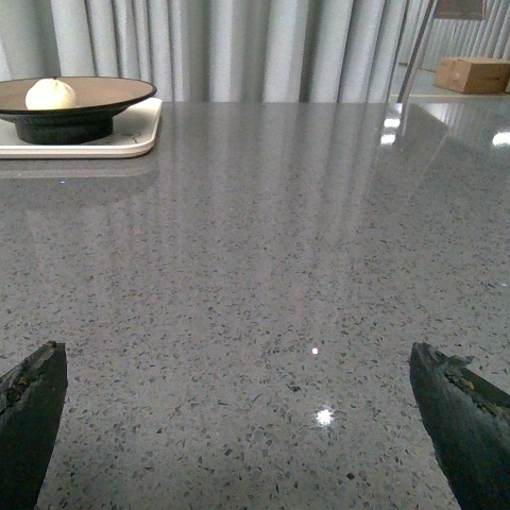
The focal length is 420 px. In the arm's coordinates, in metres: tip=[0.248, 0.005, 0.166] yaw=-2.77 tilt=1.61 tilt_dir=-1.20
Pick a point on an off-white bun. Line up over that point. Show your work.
Off-white bun: pixel (50, 92)
Spot straight below the gripper: below the picture
Error right in the picture ≈ -0.168 m
Error up in the picture ≈ 0.410 m
Picture right, in the arm's axes = (cos(yaw), sin(yaw)) = (cos(-2.77), sin(-2.77)) = (-0.932, -0.363)
Picture up, in the arm's axes = (-sin(yaw), cos(yaw)) = (0.363, -0.932)
Move = error right × picture right + error up × picture up = -0.168 × (-0.932, -0.363) + 0.410 × (0.363, -0.932) = (0.305, -0.321) m
Target = tip + move = (0.248, 0.005) + (0.305, -0.321) = (0.553, -0.316) m
Length of the move = √(0.305² + (-0.321)²) = 0.443 m
Already lined up (within 0.02 m)? 0.443 ≥ 0.02, so no
